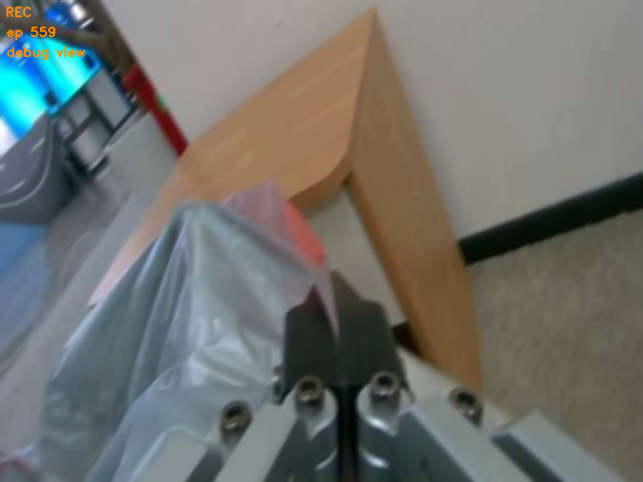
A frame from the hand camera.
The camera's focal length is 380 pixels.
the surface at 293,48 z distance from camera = 66.0 centimeters
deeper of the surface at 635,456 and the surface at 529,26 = the surface at 529,26
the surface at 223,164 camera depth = 52.9 centimeters
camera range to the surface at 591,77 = 62.9 centimeters
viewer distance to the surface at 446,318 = 52.2 centimeters
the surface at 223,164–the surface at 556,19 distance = 52.4 centimeters
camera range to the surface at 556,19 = 59.5 centimeters
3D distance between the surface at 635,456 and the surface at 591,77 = 42.5 centimeters
